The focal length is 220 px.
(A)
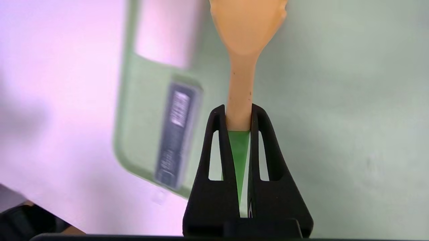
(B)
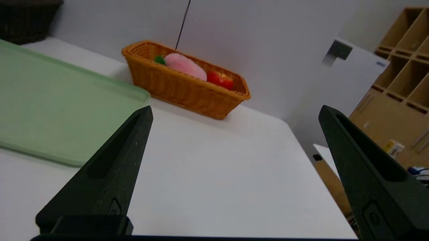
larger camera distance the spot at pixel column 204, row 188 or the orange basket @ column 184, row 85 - The orange basket @ column 184, row 85
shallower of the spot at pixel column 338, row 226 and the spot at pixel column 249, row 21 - The spot at pixel column 338, row 226
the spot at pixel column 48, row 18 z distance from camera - 54.2 cm
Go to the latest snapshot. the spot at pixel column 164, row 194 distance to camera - 27.2 cm
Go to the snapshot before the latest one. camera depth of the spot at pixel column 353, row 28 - 19.2 cm
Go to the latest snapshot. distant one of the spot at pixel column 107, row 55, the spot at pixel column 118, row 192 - The spot at pixel column 107, row 55
